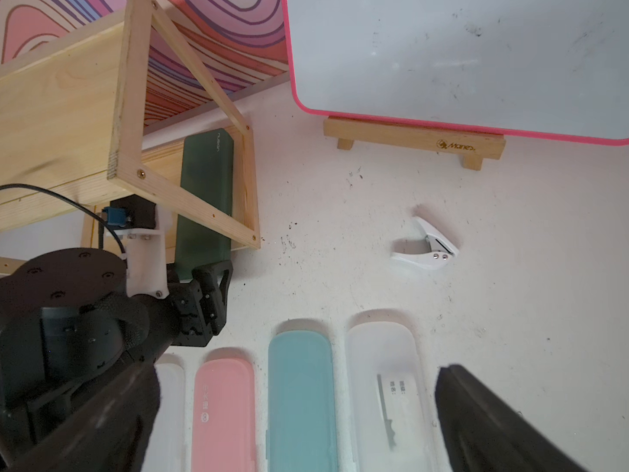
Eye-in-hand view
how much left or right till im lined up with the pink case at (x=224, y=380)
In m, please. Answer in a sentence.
To be in line with the pink case at (x=224, y=380), the fingertips should slide 0.096 m left.
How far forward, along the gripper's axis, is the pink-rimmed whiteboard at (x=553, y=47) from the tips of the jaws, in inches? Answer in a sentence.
Counting only the direction the gripper points, the pink-rimmed whiteboard at (x=553, y=47) is ahead of the jaw tips by 8.6 in.
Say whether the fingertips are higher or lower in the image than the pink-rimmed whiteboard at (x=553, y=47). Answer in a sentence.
The fingertips are lower in the image.
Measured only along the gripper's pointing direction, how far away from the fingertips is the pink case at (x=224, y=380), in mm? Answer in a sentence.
Only counting the approach direction, the pink case at (x=224, y=380) is forward of the fingertip plane by 170 mm.
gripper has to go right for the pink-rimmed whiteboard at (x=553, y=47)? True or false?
True.
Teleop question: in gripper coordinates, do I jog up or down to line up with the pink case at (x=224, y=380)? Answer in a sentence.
In the gripper frame, pointing straight at the pink case at (x=224, y=380) requires the gripper to move down.
